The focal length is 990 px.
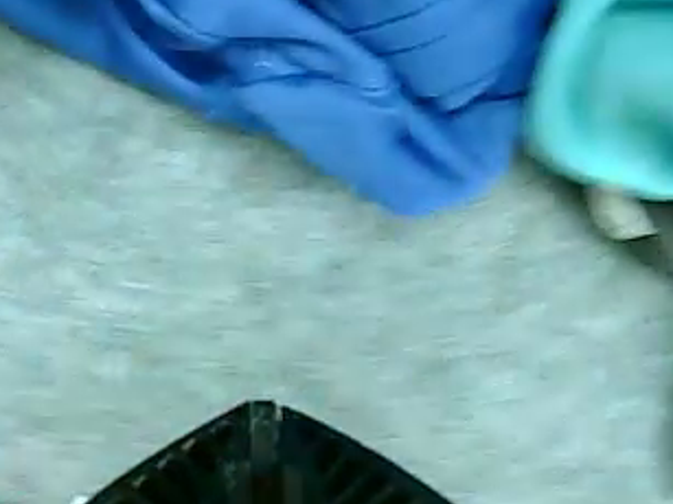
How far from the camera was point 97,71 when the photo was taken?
0.212 meters

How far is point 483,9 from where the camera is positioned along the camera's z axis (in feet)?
0.639

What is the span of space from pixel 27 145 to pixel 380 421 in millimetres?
113

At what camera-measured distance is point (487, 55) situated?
0.199 meters

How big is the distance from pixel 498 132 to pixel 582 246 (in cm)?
5.5

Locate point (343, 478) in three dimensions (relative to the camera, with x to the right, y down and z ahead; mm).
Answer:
(1, 27, 117)

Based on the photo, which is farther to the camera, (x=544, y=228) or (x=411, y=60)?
(x=544, y=228)

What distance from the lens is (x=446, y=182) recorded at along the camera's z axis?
8.33 inches

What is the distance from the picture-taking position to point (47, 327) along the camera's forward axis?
0.227 meters

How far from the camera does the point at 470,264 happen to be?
0.251 m

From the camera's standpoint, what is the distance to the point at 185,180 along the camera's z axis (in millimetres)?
225

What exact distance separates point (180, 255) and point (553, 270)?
0.313 ft

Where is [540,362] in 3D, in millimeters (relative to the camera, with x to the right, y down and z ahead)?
(54, 29, 266)

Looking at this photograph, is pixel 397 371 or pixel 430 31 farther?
pixel 397 371

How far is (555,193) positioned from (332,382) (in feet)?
0.240

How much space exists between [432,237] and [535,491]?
0.280 feet

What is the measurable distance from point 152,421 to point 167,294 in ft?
0.109

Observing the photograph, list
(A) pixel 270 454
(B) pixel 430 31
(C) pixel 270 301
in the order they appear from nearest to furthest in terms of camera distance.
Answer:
(A) pixel 270 454
(B) pixel 430 31
(C) pixel 270 301

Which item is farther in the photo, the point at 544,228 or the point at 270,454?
the point at 544,228

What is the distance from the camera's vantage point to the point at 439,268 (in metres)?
0.250

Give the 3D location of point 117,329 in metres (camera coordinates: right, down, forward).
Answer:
(-0.051, 0.018, 0.232)

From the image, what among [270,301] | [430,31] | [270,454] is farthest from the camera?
[270,301]

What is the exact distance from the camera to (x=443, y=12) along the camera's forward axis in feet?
0.630
